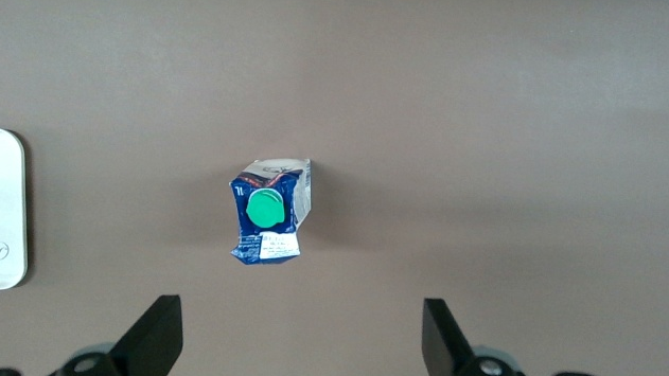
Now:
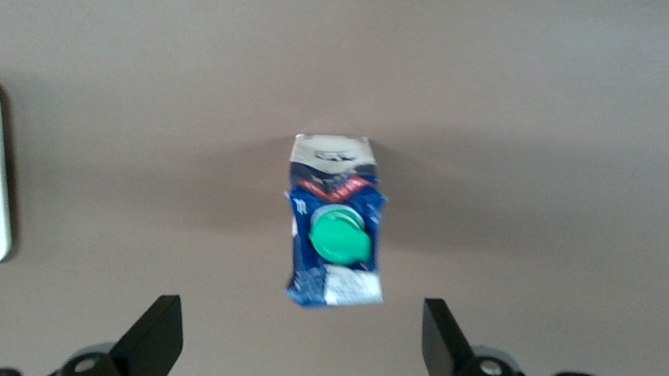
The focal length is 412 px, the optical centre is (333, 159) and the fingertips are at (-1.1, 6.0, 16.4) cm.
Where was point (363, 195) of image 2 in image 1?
[283, 181]
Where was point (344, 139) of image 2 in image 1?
[288, 159]
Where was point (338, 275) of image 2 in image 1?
[269, 238]
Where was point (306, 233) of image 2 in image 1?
[244, 209]
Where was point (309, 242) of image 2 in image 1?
[246, 215]
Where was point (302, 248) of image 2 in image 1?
[242, 219]
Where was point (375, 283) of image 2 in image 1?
[295, 241]
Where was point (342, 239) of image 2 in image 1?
[267, 209]
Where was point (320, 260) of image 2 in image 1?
[256, 229]
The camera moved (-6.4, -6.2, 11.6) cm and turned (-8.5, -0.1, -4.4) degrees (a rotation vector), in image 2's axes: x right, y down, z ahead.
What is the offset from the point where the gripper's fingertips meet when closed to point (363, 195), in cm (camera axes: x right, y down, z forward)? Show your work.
Match in image 1: (283, 181)
Lens distortion: small
Without the rotation = (283, 181) rotated by (8.5, 0.1, 4.4) degrees = (284, 116)
Disparity in x = 284 − 363 = -79 px
Pixels from centre = 284 − 333 = -49 px
Depth = (focal length × move right − pixels from centre × move ahead) ÷ disparity = (412 × (-6.4) − (-49) × 11.6) ÷ (-79) = (-2636.8 − (-568.4)) ÷ (-79) = -2068.4 ÷ (-79) = 26.2 cm
Right of the camera = (x − centre x) × depth ÷ focal length = (363 − 333) × 26.2 ÷ 412 = 1.9 cm
Down from the camera = (y − centre y) × depth ÷ focal length = (195 − 159) × 26.2 ÷ 412 = 2.3 cm
From the fingertips = (right, down, depth) − fingertips = (1.9, 2.3, 26.2) − (-1.1, 6.0, 16.4) = (3.0, -3.7, 9.8) cm
Between the fingers? no
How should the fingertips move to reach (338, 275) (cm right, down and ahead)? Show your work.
Match in image 1: (269, 238)
Lens distortion: small
Without the rotation = (269, 238) rotated by (8.5, 0.1, 4.4) degrees = (267, 171)
Disparity in y = 171 − 275 = -104 px
Pixels from centre = 171 − 159 = 12 px
Depth = (focal length × move down − pixels from centre × move ahead) ÷ disparity = (412 × (-6.2) − 12 × 11.6) ÷ (-104) = (-2554.4 − 139.2) ÷ (-104) = -2693.6 ÷ (-104) = 25.9 cm
Right of the camera = (x − centre x) × depth ÷ focal length = (338 − 333) × 25.9 ÷ 412 = 0.3 cm
Down from the camera = (y − centre y) × depth ÷ focal length = (275 − 159) × 25.9 ÷ 412 = 7.3 cm
From the fingertips = (right, down, depth) − fingertips = (0.3, 7.3, 25.9) − (-1.1, 6.0, 16.4) = (1.4, 1.3, 9.5) cm
Between the fingers? no
